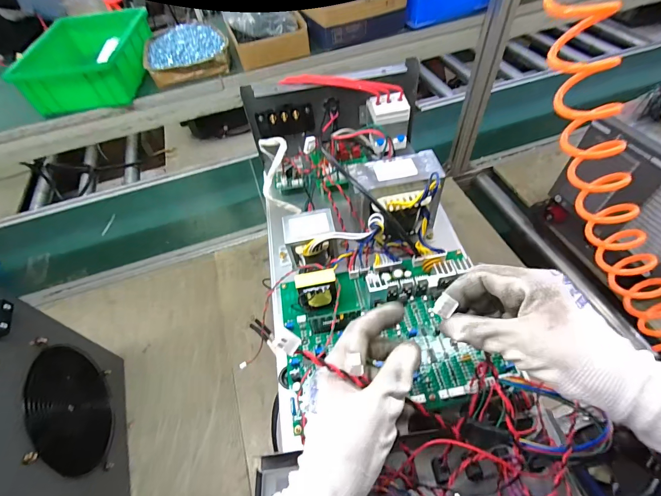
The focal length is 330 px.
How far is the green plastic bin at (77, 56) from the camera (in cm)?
61.4
